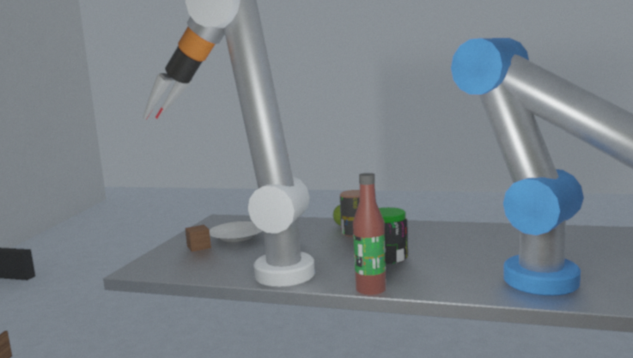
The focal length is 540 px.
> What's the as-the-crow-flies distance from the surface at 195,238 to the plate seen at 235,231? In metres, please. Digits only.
0.16
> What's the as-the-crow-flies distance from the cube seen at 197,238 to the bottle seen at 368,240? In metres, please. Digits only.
0.51
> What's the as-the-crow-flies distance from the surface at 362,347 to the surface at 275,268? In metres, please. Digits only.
1.70
